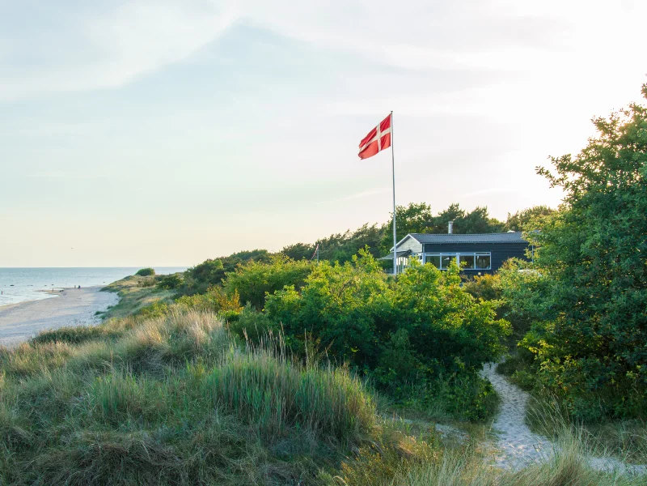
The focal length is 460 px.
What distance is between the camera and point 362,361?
930 cm

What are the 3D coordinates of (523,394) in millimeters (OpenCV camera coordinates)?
(4141, 3120, 9578)

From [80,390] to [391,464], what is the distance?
4.71m

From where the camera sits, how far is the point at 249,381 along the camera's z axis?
20.6 feet

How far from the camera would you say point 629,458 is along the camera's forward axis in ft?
17.6

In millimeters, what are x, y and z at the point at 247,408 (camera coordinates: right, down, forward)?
(-982, 2125, 5949)

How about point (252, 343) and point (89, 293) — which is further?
point (89, 293)

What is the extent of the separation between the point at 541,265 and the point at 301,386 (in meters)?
5.03

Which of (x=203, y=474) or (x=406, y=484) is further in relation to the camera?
(x=203, y=474)

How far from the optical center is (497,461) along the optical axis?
215 inches

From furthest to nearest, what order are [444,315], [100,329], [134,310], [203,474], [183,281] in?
1. [183,281]
2. [134,310]
3. [100,329]
4. [444,315]
5. [203,474]

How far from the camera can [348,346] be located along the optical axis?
9.14 meters

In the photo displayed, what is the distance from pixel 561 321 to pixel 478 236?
30.0 metres

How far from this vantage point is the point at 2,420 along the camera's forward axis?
554 cm

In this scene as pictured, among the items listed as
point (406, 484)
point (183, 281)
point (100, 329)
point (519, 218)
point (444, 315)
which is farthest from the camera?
point (519, 218)

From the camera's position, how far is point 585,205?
306 inches

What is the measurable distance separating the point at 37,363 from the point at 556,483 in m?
9.11

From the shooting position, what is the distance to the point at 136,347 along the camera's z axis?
30.7ft

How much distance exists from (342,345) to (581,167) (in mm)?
5368

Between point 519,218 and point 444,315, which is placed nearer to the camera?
point 444,315

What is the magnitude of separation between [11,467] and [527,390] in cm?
905

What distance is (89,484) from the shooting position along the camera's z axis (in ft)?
15.1

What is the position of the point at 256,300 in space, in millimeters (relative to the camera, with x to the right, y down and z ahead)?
(-2477, 2147, 17188)
